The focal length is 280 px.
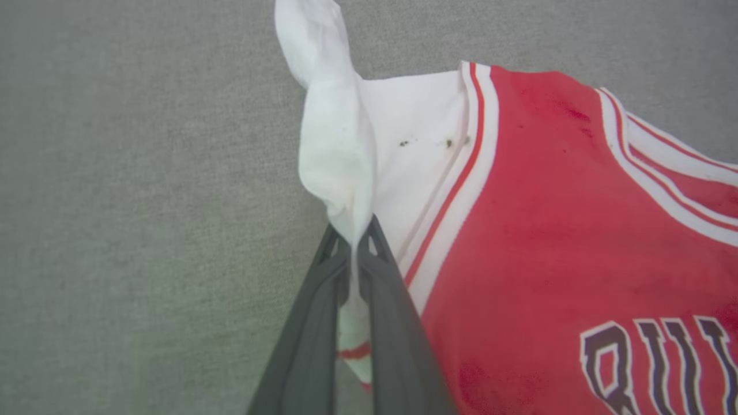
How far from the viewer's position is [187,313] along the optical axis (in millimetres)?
127

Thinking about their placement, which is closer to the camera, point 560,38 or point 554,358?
point 554,358

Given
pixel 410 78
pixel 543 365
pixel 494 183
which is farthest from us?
pixel 410 78

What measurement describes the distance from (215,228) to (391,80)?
124 mm

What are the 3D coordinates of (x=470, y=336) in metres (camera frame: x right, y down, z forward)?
(0.045, 0.059, 0.121)

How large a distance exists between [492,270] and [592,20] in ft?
0.646

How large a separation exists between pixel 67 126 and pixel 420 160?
0.661 ft

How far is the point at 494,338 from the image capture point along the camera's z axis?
0.397 feet

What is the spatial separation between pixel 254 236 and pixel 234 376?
0.203 feet

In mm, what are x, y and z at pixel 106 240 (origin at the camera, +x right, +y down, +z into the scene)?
(-129, 20, 135)

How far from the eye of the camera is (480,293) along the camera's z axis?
0.127m

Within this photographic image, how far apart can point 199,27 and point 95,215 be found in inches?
5.08

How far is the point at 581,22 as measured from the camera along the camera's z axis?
18.8 cm

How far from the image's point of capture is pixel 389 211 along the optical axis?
135 millimetres

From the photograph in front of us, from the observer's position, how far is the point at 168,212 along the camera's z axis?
140mm

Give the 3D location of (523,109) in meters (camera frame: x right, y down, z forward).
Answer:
(0.087, -0.050, 0.156)

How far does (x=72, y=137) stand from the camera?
0.500ft

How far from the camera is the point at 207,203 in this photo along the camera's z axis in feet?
0.464

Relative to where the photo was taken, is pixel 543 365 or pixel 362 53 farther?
pixel 362 53

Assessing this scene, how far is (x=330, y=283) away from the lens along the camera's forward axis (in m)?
0.074

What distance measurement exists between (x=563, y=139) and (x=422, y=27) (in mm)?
109

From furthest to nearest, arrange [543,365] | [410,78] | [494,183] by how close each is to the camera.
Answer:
[410,78]
[494,183]
[543,365]
